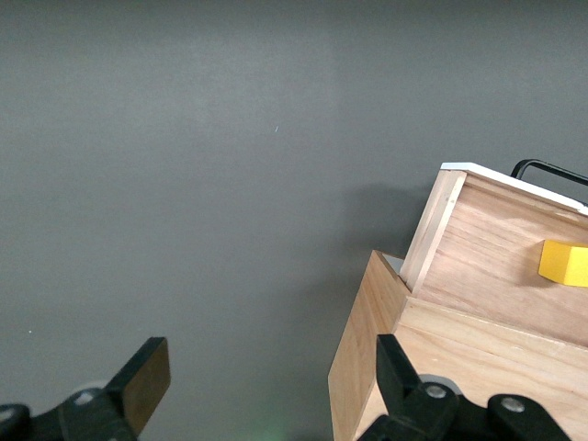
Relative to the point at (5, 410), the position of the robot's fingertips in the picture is higher.
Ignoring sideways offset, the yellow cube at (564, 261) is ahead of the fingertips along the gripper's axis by 0.28 meters.
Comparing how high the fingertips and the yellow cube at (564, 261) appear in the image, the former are lower.
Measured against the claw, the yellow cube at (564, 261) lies right.
